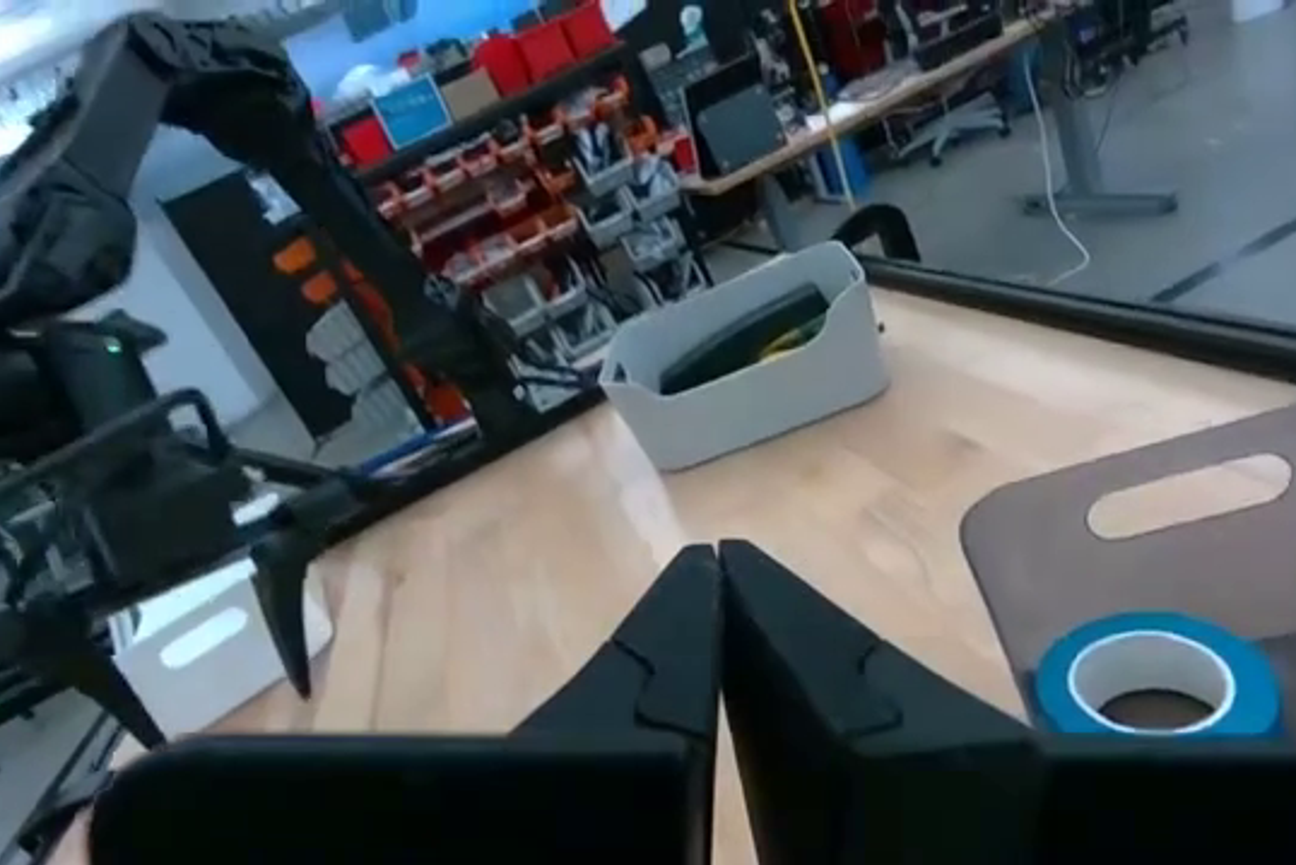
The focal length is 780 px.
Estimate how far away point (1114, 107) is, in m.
3.93
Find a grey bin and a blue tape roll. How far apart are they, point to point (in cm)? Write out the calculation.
Grey bin: at (690, 425), depth ≈ 54.0 cm
Blue tape roll: at (1150, 649), depth ≈ 24.2 cm
Gap in the image plane ≈ 14.5 cm
Depth gap = 54.0 - 24.2 = 29.8 cm
Distance = sqrt(gap in the image plane^2 + depth gap^2) = sqrt(14.5^2 + 29.8^2) = 33.1 cm
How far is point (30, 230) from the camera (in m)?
0.35
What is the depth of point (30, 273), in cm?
33.5
